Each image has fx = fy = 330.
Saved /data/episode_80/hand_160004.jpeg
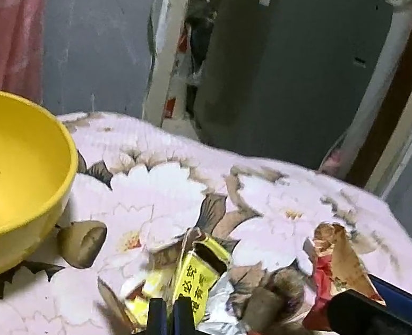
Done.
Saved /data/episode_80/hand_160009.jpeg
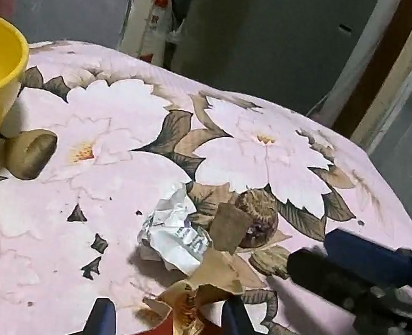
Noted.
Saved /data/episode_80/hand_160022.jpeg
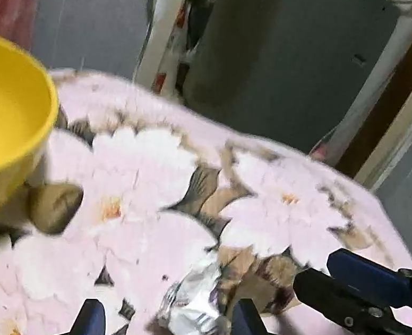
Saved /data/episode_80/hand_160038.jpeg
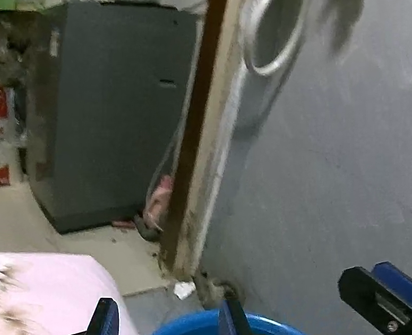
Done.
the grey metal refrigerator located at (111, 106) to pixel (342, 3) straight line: 31 inches
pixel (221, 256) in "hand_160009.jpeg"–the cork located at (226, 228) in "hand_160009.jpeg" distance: 1 inch
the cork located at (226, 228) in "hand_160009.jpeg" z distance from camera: 6 inches
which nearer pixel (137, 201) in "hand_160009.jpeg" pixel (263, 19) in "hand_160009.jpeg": Pixel (137, 201) in "hand_160009.jpeg"
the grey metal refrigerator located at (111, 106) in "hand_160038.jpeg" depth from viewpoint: 42 inches
